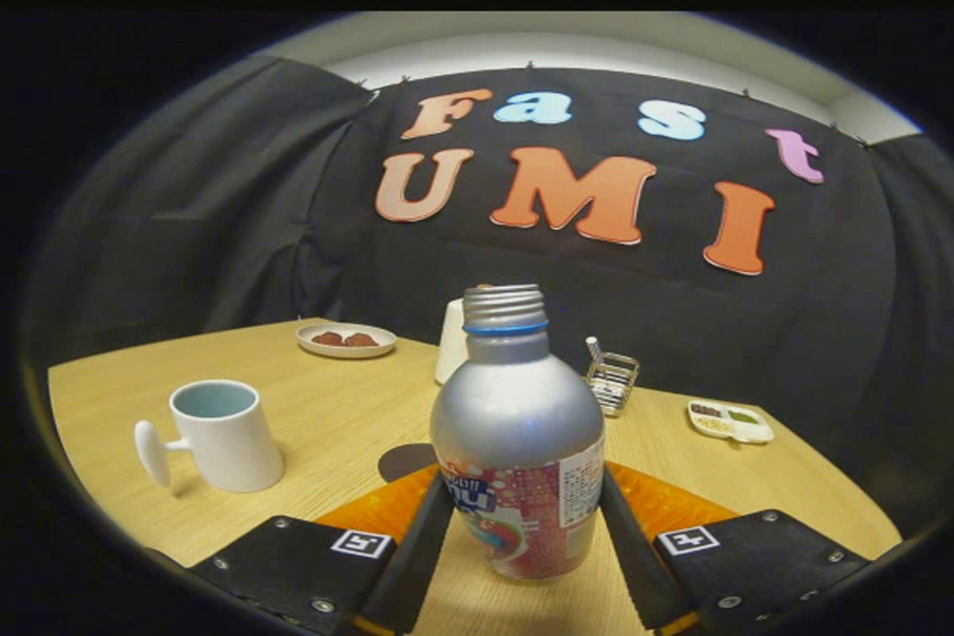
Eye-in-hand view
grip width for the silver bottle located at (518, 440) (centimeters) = 5.8
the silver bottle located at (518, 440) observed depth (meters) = 0.100
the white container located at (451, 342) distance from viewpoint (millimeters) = 535
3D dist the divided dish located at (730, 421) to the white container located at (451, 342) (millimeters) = 527
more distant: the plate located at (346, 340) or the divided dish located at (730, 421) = plate
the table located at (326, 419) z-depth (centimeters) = 35.4
